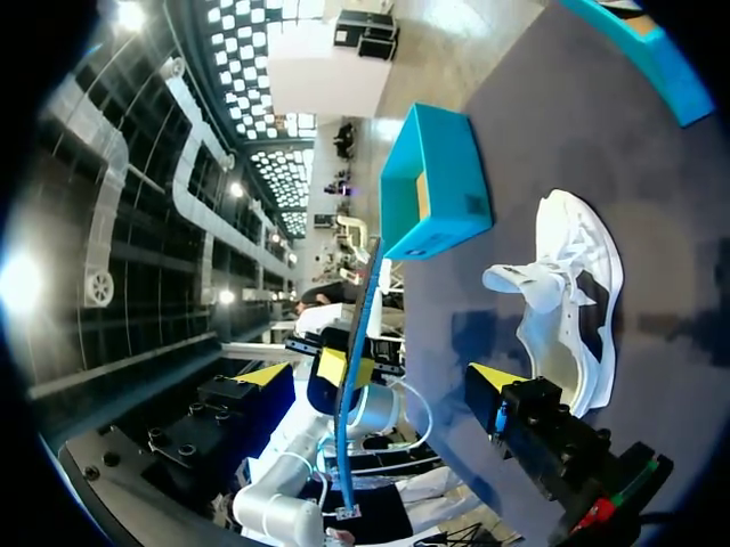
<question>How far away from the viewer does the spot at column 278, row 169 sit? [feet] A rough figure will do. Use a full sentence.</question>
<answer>The camera's distance to the spot at column 278, row 169 comes out to 22 ft.</answer>
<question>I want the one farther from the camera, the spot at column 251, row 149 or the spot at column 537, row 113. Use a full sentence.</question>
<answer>Of the spot at column 251, row 149 and the spot at column 537, row 113, the one farther from the camera is the spot at column 251, row 149.</answer>
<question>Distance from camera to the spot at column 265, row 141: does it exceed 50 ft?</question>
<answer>no</answer>
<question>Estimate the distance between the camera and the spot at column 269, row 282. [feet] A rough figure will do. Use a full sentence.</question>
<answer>Relative to the camera, the spot at column 269, row 282 sits at a depth of 24 ft.</answer>
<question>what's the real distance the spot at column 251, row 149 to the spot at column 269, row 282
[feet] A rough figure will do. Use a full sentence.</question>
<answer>The Euclidean distance from the spot at column 251, row 149 to the spot at column 269, row 282 measures 15 ft.</answer>
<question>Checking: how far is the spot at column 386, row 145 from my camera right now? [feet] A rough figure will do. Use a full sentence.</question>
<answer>The camera is separated from the spot at column 386, row 145 by 13 ft.</answer>
